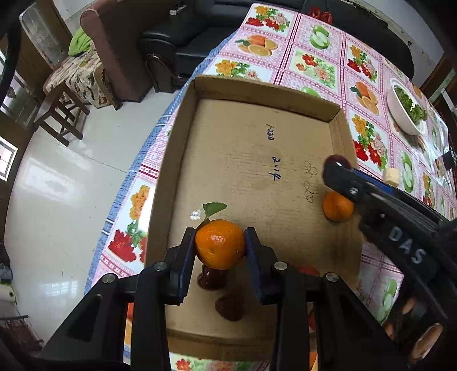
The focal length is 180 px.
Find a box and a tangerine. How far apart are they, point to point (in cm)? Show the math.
Box: at (250, 146), depth: about 19.8 cm
Tangerine: at (219, 241), depth: about 10.1 cm
Offset in the image plane: about 8.7 cm
Depth offset = 19.8 - 10.1 = 9.7 cm
Distance = sqrt(offset in the image plane^2 + depth offset^2) = sqrt(8.7^2 + 9.7^2) = 13.0 cm
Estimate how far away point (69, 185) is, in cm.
105.0
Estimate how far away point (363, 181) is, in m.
0.083
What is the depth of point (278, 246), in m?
0.168
